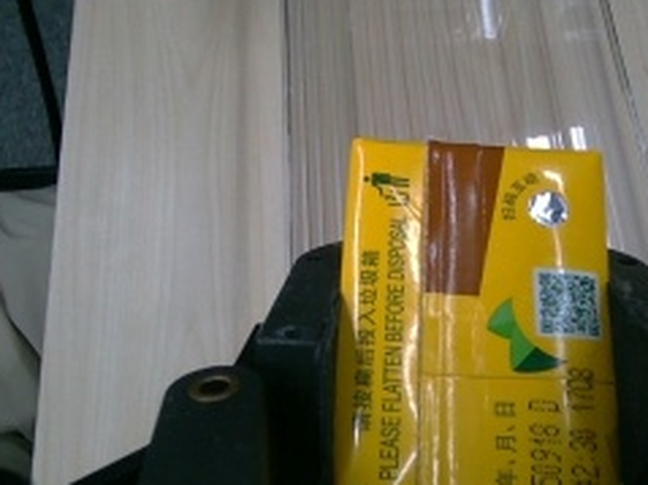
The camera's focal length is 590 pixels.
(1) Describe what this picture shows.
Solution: A yellow drink carton with printed text and a QR code is held between the black jaws of a gripper above a light wood-grain surface.
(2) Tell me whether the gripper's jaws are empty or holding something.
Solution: The jaws are holding a carton.
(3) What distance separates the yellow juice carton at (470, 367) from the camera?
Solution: 2.7 inches
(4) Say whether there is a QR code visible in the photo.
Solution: Yes, there is one.
